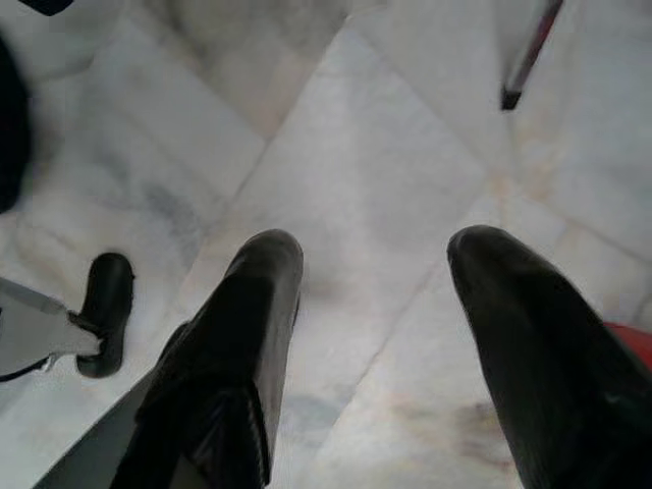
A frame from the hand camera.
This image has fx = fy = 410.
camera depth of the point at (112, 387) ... 657 millimetres
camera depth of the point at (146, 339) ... 651 millimetres
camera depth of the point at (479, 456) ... 653 millimetres
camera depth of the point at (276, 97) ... 613 millimetres
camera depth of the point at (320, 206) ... 623 millimetres
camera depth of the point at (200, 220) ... 632 millimetres
